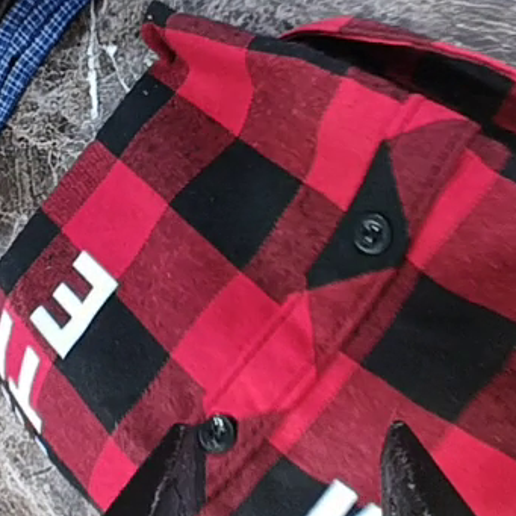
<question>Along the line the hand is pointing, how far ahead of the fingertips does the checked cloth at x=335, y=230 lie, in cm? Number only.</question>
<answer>8.2</answer>
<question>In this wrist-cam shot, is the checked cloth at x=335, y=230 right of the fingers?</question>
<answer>yes</answer>
